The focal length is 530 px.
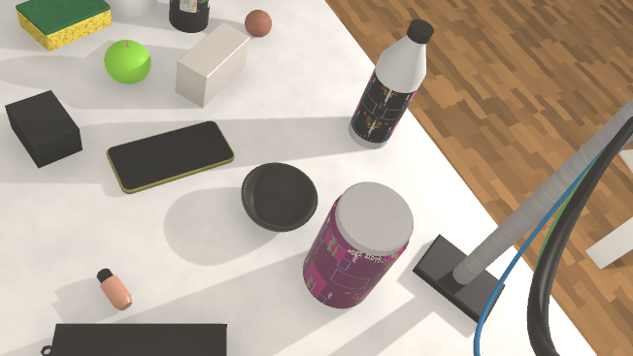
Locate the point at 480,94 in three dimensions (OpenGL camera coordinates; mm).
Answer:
(706, 361, -2285)

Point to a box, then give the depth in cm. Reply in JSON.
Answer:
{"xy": [44, 128], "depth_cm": 60.8}

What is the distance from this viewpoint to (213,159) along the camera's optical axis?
2.242 feet

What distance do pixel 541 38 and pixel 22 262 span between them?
2668 mm

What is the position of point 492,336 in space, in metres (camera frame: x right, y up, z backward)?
(0.213, -0.191, -0.649)

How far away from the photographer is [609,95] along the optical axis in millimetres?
2522

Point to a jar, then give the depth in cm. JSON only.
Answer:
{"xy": [357, 244], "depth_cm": 50.7}

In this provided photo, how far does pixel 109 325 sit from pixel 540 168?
6.368 feet

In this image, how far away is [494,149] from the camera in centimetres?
211.0

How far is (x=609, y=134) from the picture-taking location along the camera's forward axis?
437 mm

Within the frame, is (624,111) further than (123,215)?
No

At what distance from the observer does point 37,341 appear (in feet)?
1.715

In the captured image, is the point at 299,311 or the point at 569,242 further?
the point at 569,242

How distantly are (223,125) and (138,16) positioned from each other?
0.240m

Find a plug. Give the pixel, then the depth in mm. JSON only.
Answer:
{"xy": [115, 289], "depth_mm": 549}

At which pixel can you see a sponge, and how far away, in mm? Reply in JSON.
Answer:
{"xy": [64, 16], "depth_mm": 723}

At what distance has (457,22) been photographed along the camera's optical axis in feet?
8.381

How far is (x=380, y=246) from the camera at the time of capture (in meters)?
0.505

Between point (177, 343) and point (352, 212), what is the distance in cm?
21.4

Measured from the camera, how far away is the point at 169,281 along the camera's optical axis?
0.588m
